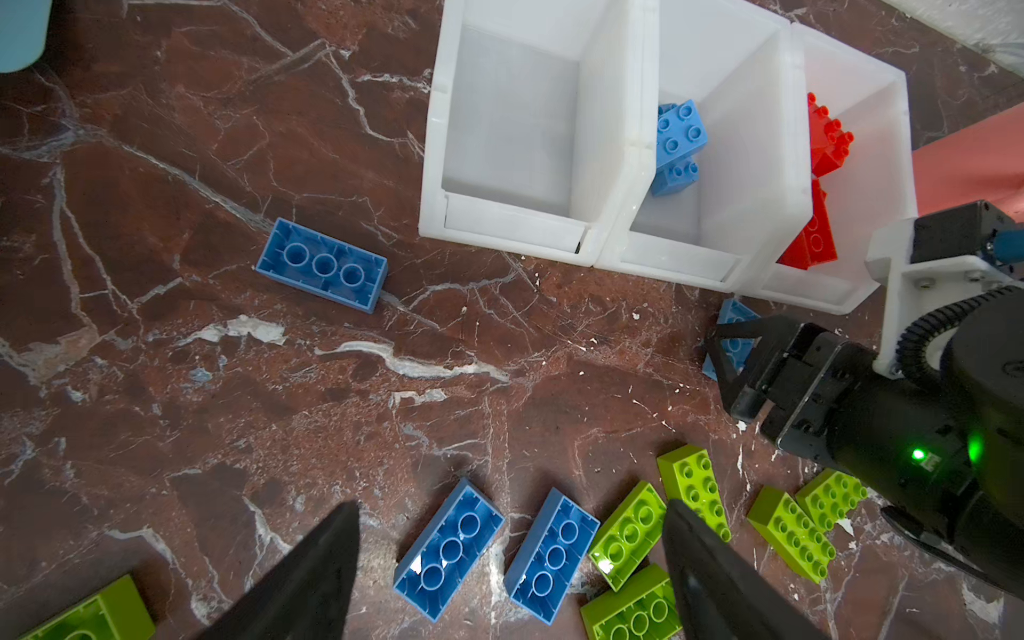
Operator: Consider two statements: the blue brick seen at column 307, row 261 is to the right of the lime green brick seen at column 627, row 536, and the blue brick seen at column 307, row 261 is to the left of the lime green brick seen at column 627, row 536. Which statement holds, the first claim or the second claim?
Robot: The second claim.
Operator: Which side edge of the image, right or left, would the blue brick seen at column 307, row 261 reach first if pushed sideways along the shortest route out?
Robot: Left.
